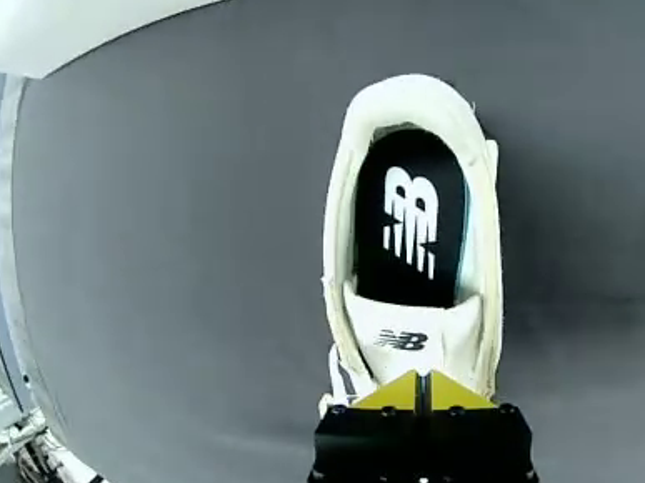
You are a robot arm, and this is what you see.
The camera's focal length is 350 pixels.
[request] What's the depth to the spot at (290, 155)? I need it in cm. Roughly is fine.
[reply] 24 cm
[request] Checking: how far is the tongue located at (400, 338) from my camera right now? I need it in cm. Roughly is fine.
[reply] 13 cm
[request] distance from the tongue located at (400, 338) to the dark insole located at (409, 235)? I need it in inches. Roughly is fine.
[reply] 3 in
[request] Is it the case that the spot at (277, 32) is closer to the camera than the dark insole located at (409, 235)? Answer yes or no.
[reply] no
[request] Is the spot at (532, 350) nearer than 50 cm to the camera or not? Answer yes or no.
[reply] yes
